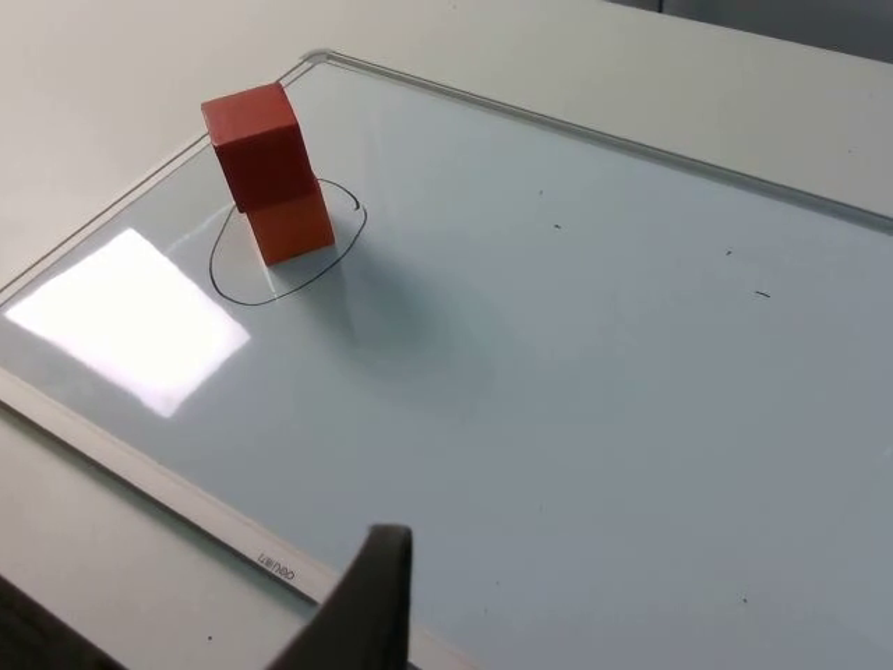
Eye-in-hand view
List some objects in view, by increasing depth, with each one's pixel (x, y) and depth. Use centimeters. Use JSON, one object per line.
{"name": "whiteboard", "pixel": [624, 405], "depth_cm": 46.2}
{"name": "red block", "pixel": [257, 141], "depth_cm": 48.5}
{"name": "orange block", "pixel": [292, 228], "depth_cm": 54.0}

